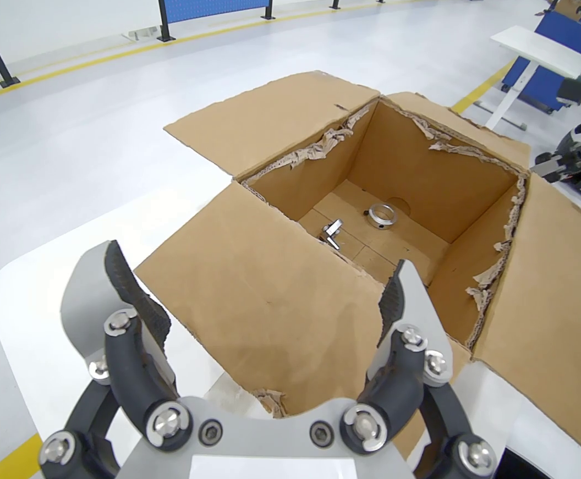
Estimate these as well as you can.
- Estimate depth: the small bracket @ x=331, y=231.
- Around 41.5 cm.
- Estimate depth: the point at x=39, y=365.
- Around 24.8 cm.
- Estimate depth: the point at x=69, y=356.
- Around 26.0 cm.
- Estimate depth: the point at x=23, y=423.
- Around 68.8 cm.
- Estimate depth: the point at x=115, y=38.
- Around 224.1 cm.
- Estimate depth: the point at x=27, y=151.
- Around 132.6 cm.
